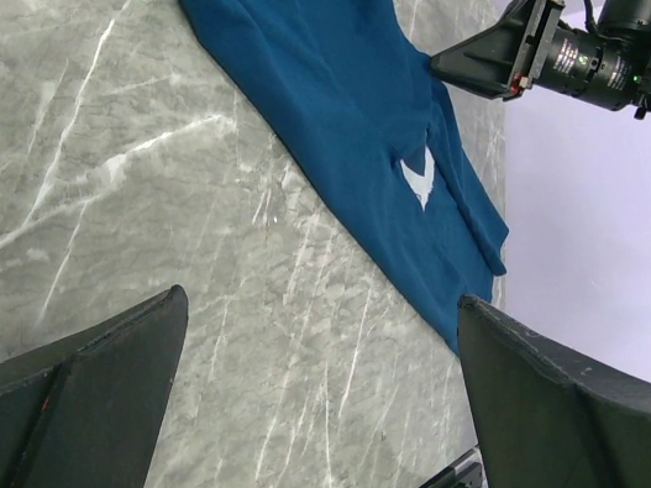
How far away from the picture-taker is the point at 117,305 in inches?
9.47

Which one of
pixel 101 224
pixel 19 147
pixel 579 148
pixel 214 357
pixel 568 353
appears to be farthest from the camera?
pixel 579 148

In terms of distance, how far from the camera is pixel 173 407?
265 mm

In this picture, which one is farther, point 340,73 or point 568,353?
point 340,73

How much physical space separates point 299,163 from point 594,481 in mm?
313

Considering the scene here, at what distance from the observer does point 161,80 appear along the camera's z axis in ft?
0.870

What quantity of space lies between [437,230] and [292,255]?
26.1cm

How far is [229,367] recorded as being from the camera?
0.300m

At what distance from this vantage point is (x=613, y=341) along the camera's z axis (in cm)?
73.0

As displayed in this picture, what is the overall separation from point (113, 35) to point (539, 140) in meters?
0.758

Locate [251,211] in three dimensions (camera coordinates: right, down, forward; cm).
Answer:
(-4.8, -2.1, 31.9)

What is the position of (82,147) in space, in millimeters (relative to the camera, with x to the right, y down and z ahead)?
(-114, -45, 228)

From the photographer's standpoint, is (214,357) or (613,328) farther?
(613,328)

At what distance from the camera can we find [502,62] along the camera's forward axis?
0.459 metres

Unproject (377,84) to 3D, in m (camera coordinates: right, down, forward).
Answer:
(0.047, -0.143, 0.434)

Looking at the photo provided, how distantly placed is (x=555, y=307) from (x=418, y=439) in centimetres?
40.0

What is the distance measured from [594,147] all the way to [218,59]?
0.700 meters

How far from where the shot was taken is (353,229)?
41.1 cm

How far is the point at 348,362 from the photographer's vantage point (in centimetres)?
40.9

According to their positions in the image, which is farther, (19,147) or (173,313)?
(19,147)

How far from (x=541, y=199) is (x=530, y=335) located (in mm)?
785

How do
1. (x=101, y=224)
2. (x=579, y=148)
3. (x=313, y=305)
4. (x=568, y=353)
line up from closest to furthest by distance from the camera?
(x=568, y=353) → (x=101, y=224) → (x=313, y=305) → (x=579, y=148)

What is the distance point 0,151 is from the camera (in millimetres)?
201
